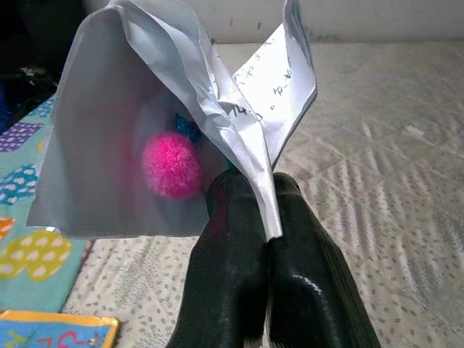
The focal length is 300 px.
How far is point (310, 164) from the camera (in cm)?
63.6
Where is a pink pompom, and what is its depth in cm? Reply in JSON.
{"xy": [170, 164], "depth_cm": 10.2}
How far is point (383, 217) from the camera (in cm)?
51.4
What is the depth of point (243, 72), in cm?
12.3
